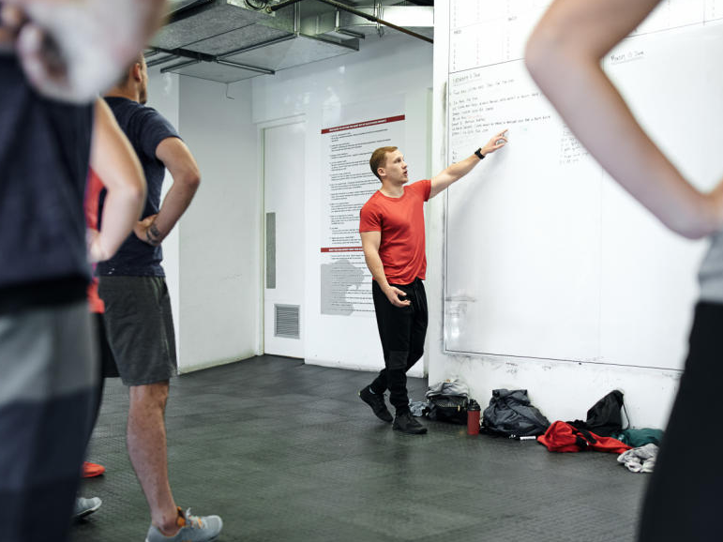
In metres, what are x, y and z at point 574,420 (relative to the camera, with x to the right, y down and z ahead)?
(1.16, 0.81, 4.29)

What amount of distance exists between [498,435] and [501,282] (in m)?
0.91

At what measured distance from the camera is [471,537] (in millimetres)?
2566

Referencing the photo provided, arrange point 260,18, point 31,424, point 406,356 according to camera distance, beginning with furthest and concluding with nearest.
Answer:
point 260,18 → point 406,356 → point 31,424

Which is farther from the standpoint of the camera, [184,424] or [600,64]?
[184,424]

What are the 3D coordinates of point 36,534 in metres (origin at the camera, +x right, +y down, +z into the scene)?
(-0.24, 0.19, 0.59)

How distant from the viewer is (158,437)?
2.27m

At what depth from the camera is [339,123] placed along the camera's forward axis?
7.03m

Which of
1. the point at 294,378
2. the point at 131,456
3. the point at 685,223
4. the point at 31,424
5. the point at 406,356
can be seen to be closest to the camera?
the point at 31,424

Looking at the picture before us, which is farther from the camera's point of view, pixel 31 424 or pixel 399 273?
pixel 399 273

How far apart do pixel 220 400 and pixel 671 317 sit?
3.02m

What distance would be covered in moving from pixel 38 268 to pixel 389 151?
426 cm

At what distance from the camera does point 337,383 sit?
6.20 meters

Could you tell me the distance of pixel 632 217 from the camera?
4077mm

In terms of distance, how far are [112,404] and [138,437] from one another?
325cm

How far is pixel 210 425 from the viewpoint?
15.0 ft

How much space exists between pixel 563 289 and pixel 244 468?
78.8 inches

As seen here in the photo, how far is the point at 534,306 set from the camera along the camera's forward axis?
179 inches

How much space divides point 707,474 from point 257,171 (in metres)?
7.45

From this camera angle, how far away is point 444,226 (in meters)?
5.02

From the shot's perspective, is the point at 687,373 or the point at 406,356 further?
the point at 406,356

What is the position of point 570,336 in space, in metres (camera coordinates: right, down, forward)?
(1.16, 0.36, 4.37)

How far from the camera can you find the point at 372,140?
6.75 metres
